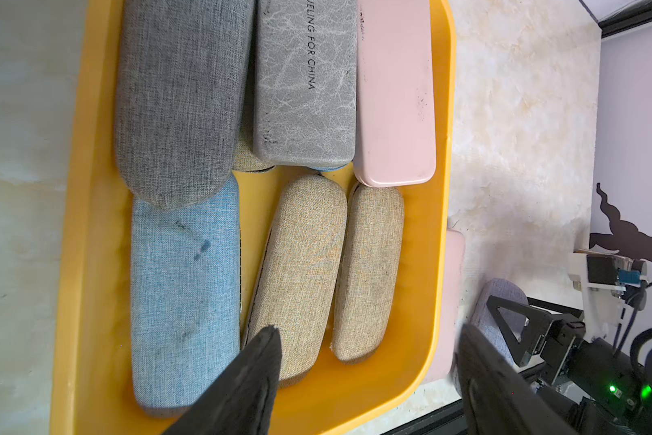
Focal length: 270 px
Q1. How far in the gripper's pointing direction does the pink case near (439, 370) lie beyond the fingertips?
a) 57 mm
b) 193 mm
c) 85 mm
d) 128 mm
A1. d

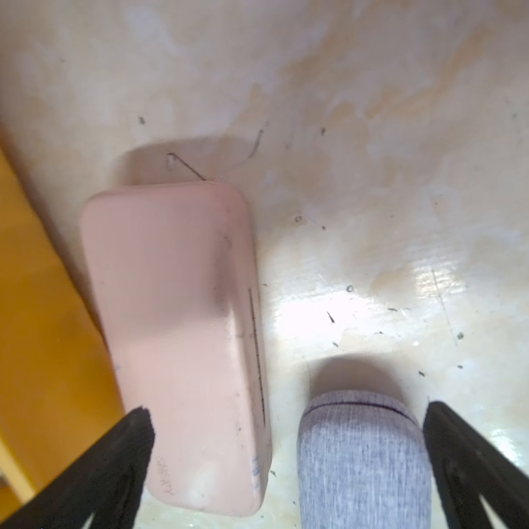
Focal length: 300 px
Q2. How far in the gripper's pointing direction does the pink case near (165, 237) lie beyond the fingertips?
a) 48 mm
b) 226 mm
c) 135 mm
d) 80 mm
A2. a

